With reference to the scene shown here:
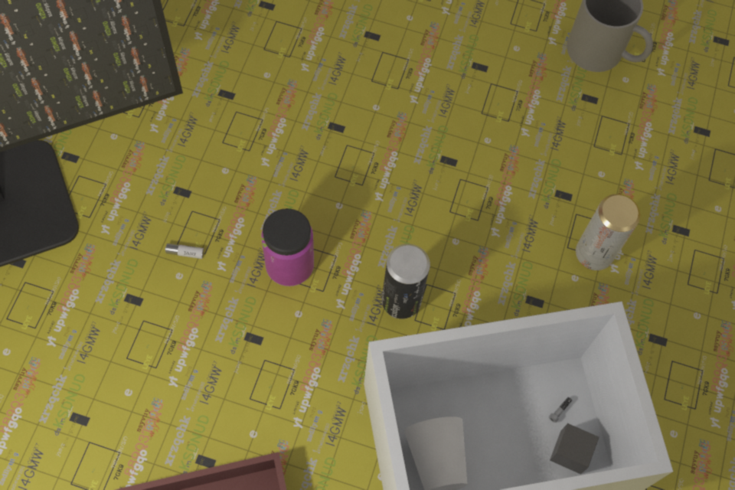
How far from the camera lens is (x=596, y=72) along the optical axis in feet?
4.902

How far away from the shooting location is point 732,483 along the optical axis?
1.249m

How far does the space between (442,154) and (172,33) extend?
44.8 cm

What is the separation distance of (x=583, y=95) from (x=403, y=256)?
0.449m

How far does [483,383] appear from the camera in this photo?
128.7 centimetres

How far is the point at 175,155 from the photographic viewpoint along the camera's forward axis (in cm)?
141.0

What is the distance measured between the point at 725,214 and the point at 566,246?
237 millimetres

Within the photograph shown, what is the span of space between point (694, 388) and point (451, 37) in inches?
24.49

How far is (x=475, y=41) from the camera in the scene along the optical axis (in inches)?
59.40

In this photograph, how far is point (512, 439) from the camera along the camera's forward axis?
1.259m

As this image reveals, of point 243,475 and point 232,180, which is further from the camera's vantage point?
point 232,180

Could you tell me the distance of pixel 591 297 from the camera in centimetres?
134.5

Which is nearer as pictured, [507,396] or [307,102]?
[507,396]

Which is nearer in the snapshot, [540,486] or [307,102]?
[540,486]

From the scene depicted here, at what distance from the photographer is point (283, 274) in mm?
1293

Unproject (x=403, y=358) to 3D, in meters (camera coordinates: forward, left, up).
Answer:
(1.166, -0.042, -0.133)

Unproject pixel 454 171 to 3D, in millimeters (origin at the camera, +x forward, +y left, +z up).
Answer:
(1416, -124, 104)
